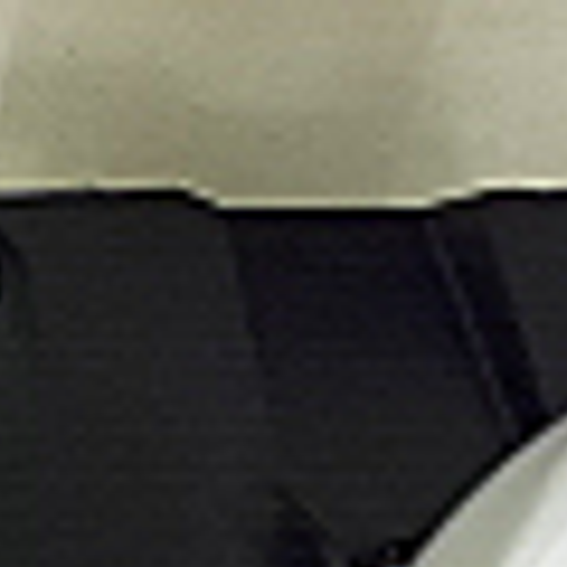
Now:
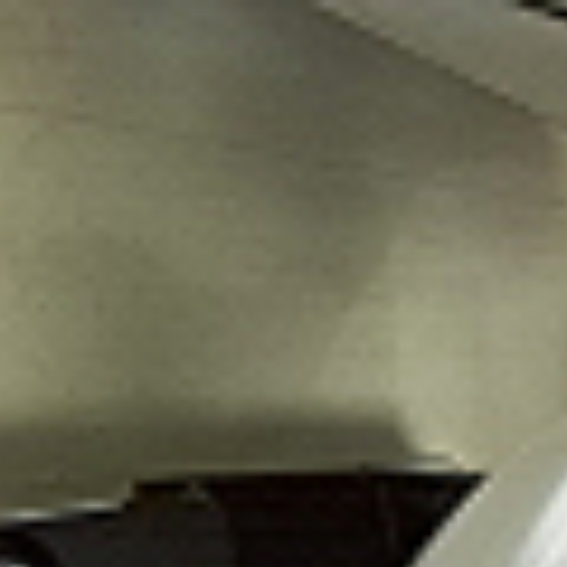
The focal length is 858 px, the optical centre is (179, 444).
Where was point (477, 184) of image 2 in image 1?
out of view
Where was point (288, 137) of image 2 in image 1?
out of view
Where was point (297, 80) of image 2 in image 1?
out of view
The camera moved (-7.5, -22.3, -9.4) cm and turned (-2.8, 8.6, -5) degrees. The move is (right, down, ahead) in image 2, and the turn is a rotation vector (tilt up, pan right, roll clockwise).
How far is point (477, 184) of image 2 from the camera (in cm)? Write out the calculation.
In image 1: out of view, so can't triangulate
Estimated depth: about 115.4 cm
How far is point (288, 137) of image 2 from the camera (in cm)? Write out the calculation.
In image 1: out of view, so can't triangulate
Estimated depth: about 101.5 cm
